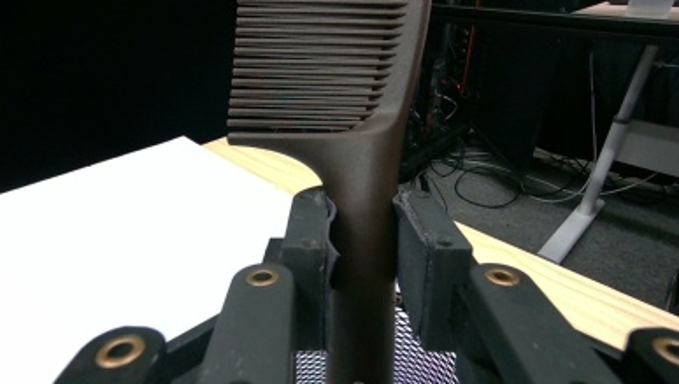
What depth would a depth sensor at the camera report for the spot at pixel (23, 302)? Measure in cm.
approx. 26.5 centimeters
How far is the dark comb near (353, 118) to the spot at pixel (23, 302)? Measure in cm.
approx. 29.9 centimeters
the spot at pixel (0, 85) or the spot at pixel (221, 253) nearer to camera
the spot at pixel (221, 253)
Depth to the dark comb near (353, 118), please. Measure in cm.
approx. 10.2 centimeters
